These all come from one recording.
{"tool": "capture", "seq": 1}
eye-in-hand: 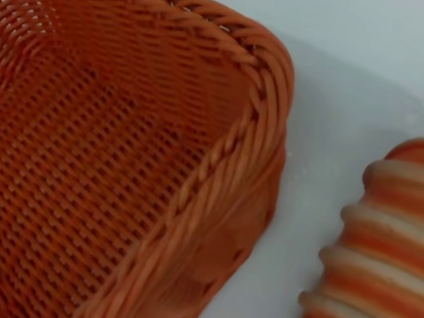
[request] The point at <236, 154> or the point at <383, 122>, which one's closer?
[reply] The point at <236, 154>
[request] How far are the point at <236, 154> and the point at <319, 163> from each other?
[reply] About 11.1 cm
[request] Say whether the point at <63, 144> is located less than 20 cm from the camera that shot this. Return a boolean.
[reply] False
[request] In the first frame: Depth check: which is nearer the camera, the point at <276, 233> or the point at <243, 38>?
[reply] The point at <243, 38>
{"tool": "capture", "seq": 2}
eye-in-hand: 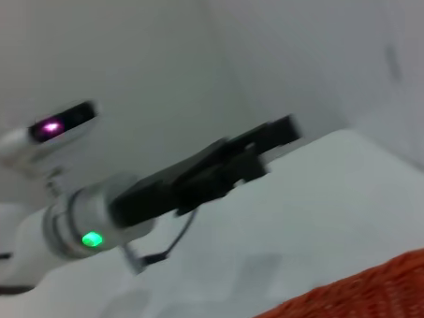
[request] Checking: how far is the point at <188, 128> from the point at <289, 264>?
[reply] About 39.8 cm
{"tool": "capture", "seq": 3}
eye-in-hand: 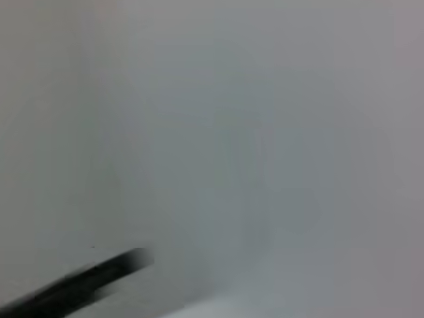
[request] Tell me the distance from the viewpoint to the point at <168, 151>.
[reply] About 66.6 cm
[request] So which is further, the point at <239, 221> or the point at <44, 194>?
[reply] The point at <44, 194>
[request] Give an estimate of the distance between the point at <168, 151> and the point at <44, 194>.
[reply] About 20.0 cm
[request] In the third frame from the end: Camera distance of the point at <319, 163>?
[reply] About 28.3 cm
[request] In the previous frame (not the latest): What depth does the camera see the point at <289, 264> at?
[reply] About 63.8 cm
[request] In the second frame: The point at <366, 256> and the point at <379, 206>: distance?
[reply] About 8.8 cm
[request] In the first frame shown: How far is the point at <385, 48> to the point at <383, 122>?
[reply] About 4.4 cm
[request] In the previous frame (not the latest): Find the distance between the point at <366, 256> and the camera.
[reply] About 59.6 cm
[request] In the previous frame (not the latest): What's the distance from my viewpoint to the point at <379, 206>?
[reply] About 66.1 cm
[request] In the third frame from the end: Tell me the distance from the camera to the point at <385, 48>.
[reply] About 29.6 cm
